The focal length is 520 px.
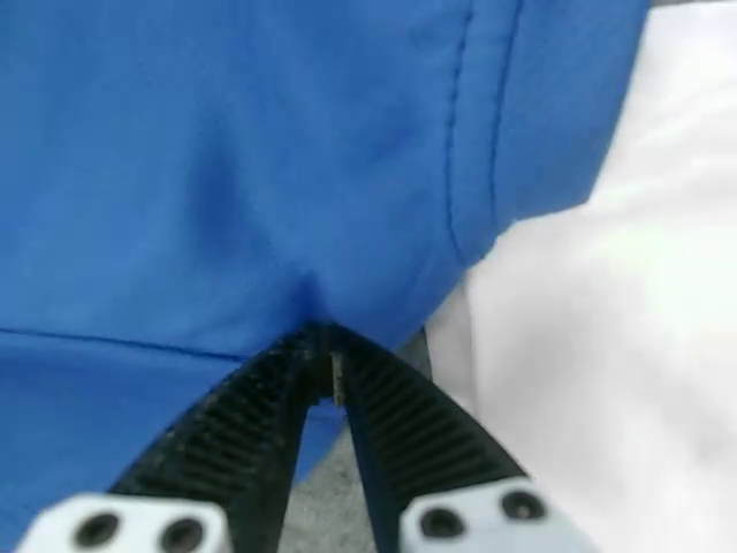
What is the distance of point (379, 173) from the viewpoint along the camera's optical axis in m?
0.117

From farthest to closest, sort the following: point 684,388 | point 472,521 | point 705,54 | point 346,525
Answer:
point 346,525
point 684,388
point 705,54
point 472,521

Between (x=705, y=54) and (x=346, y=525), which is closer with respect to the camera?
(x=705, y=54)

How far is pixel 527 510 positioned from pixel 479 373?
47mm

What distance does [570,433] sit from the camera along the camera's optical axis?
4.82 inches

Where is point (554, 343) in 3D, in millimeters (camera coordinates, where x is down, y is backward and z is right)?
(17, -117, 43)

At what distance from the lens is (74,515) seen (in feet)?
0.239

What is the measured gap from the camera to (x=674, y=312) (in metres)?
0.111

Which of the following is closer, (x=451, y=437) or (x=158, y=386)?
(x=451, y=437)

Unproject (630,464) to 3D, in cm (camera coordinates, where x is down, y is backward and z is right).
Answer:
(4.6, -12.3, 6.3)

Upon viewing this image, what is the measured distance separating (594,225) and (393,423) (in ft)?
0.190

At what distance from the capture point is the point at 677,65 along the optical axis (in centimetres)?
9.6

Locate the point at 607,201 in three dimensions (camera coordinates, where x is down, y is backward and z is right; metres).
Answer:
(-0.014, -0.106, 0.050)

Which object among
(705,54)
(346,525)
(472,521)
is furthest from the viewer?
(346,525)

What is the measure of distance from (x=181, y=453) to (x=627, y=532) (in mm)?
107

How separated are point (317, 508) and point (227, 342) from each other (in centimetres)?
5.3

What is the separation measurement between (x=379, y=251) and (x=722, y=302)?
73 mm

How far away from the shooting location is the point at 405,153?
0.377 feet

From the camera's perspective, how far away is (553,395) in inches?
4.75

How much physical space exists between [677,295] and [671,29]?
52mm

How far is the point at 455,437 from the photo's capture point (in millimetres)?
93

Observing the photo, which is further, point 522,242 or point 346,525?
point 346,525

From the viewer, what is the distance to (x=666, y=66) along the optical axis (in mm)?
96
